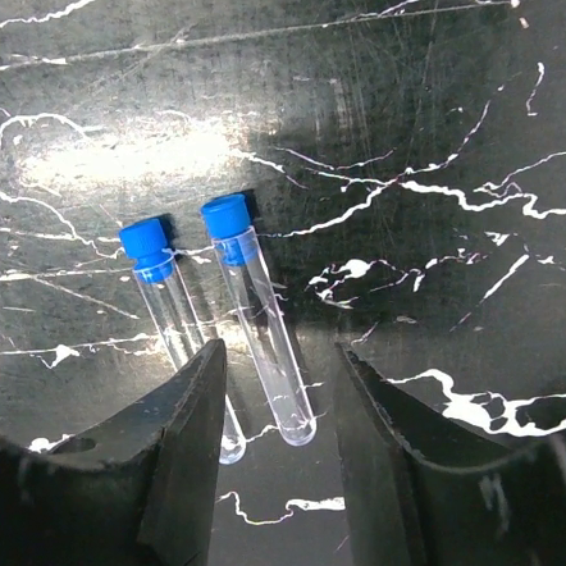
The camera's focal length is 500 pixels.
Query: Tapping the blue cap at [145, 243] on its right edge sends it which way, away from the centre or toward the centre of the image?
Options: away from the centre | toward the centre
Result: away from the centre
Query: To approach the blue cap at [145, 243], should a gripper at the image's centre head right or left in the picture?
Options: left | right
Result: left
